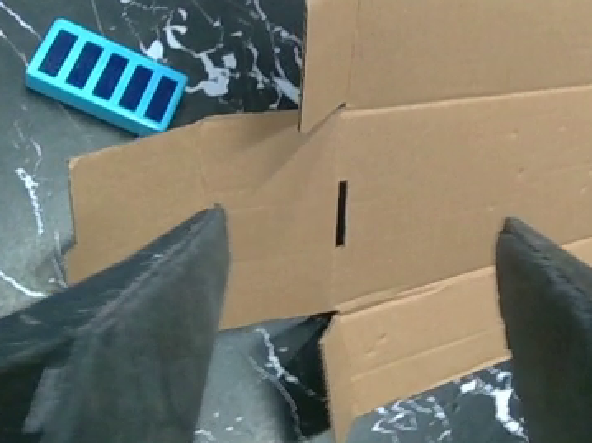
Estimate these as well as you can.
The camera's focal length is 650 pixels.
Which is closer to the hand's fingertips, the cardboard @ (526, 66) or the small blue striped block?
Options: the cardboard | the small blue striped block
the cardboard
